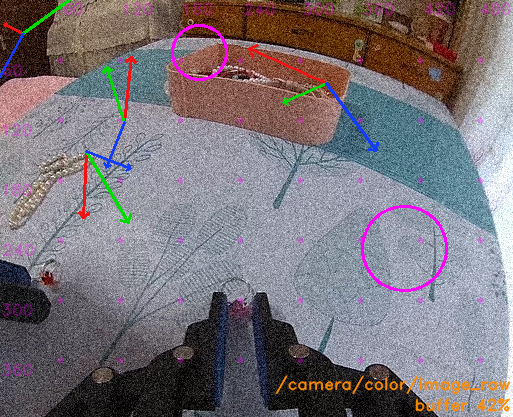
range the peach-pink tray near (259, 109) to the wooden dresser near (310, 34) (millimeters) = 862
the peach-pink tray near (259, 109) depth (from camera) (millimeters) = 214
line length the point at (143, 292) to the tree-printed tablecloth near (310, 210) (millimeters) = 116
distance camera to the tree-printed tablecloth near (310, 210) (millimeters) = 173
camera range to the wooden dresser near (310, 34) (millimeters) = 818
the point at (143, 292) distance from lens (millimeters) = 126
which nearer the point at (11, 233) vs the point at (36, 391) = point at (36, 391)
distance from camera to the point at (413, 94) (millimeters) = 385
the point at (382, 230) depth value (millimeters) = 166
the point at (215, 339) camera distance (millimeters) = 81
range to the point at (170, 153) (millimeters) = 205
